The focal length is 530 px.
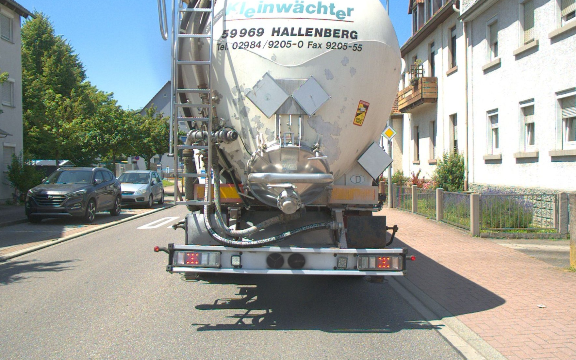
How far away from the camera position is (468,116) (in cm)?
1981

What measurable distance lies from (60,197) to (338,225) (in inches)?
487

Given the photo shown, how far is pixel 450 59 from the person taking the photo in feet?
72.0

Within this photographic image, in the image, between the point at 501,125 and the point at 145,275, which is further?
the point at 501,125

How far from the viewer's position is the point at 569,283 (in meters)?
6.77

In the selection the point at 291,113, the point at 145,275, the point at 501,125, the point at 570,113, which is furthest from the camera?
the point at 501,125

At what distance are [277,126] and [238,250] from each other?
3.96ft

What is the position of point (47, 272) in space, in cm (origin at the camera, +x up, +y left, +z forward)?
(-140, 380, 834)

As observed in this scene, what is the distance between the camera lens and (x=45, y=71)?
1616 inches

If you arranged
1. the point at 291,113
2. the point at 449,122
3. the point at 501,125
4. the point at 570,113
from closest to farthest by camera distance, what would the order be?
the point at 291,113 → the point at 570,113 → the point at 501,125 → the point at 449,122

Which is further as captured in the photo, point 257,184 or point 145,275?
point 145,275

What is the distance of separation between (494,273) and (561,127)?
7.79 meters

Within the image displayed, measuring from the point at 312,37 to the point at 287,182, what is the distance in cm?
140

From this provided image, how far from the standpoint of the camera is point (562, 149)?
43.8 ft

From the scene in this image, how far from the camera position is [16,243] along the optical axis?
11.7m

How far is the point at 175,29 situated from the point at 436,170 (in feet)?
55.4

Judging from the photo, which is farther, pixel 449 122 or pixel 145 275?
pixel 449 122

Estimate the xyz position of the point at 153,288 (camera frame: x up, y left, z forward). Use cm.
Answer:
(-136, 177, 695)

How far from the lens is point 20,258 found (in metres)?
10.0

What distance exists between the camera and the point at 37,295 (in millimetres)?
6745

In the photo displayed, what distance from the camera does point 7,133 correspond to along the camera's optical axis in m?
21.6

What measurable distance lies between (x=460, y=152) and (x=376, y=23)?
1638 cm

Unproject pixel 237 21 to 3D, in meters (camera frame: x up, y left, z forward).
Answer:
(1.50, 0.51, 5.25)
